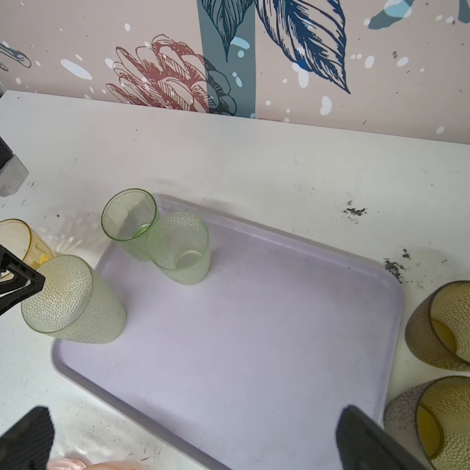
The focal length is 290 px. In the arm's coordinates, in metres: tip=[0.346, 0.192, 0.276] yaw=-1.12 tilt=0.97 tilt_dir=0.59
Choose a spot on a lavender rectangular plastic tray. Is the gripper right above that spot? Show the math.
Lavender rectangular plastic tray: at (237, 363)
Spot straight below the gripper: (239, 419)
Offset right in the image ≈ 0.002 m
Offset up in the image ≈ 0.055 m
Image right, in the arm's axes = (cos(yaw), sin(yaw)) = (cos(-1.12), sin(-1.12)) = (0.436, -0.900)
Image up, in the arm's axes = (-sin(yaw), cos(yaw)) = (0.900, 0.436)
Move = offset right * image right + offset up * image up = 0.002 * (0.436, -0.900) + 0.055 * (0.900, 0.436) = (0.050, 0.022) m
Target = tip + move = (0.346, 0.192) + (0.050, 0.022) = (0.396, 0.214) m
Length of the move = sqrt(0.050^2 + 0.022^2) = 0.055 m
Lined up (within 0.02 m)? 0.055 >= 0.02, so no
